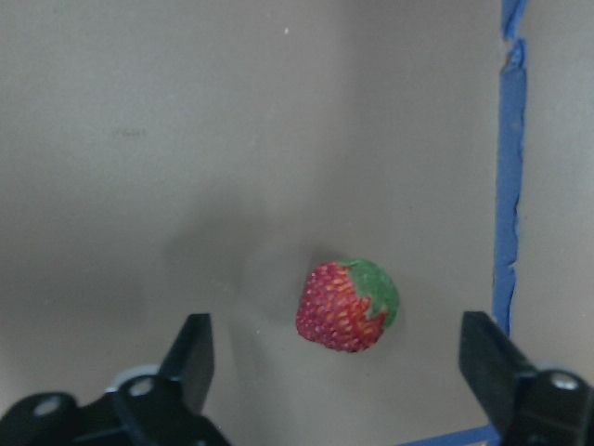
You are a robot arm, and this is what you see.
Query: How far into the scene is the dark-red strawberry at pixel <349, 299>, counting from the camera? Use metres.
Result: Somewhere near 0.142 metres.
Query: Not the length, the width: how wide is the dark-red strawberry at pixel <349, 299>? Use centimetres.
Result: 3.3 centimetres wide.
